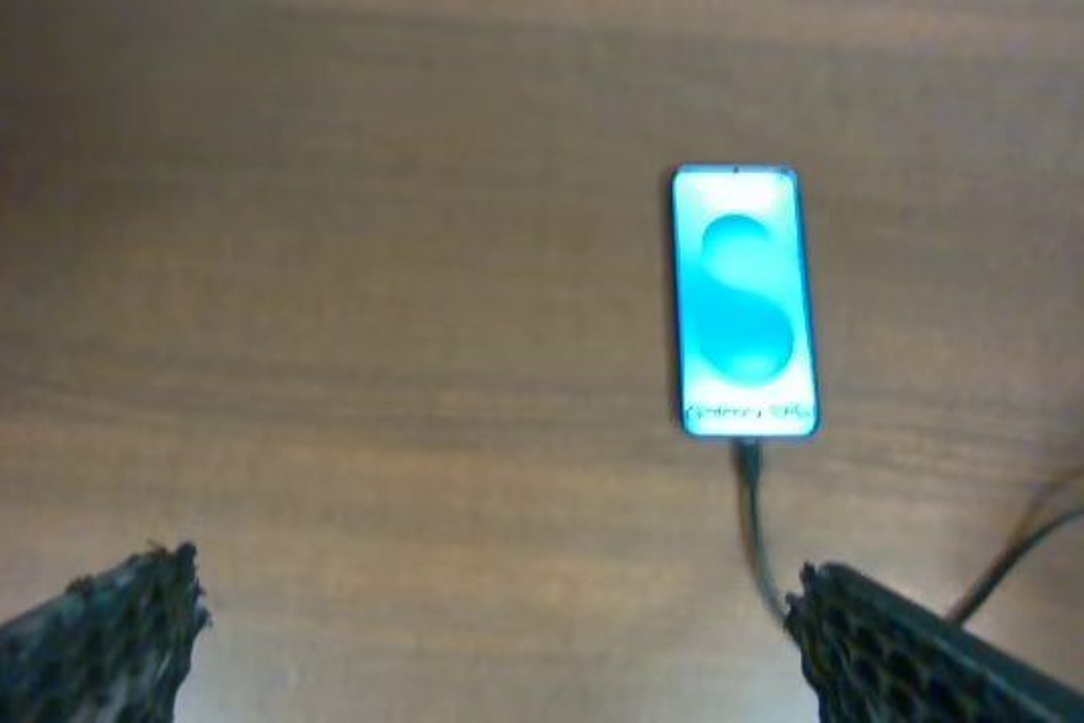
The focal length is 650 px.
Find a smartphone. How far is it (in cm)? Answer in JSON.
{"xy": [745, 350], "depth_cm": 36.4}
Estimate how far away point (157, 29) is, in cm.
40.8
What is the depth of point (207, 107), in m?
0.398
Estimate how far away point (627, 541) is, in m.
0.349
